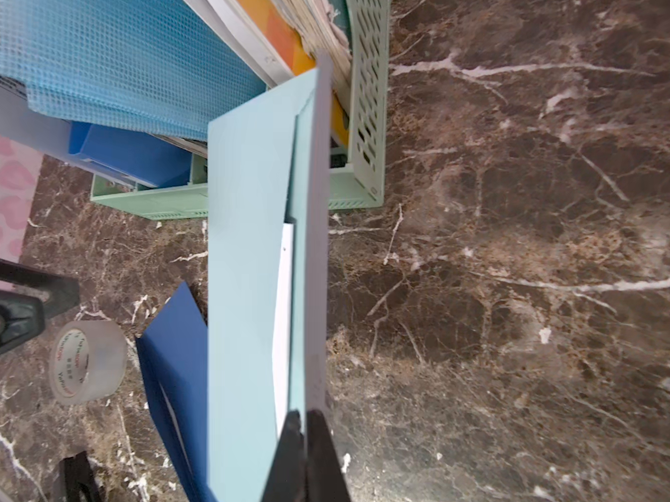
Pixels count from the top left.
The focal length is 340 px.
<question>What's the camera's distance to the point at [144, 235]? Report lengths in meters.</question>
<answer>Roughly 0.455 meters.</answer>
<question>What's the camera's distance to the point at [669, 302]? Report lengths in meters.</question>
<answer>Roughly 0.249 meters.</answer>
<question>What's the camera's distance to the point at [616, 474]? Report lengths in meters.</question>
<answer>Roughly 0.247 meters.</answer>
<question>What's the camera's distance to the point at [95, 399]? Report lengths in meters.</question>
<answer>Roughly 0.424 meters.</answer>
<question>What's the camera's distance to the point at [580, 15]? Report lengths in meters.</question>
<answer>Roughly 0.292 meters.</answer>
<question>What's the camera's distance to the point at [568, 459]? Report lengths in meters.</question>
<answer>Roughly 0.257 meters.</answer>
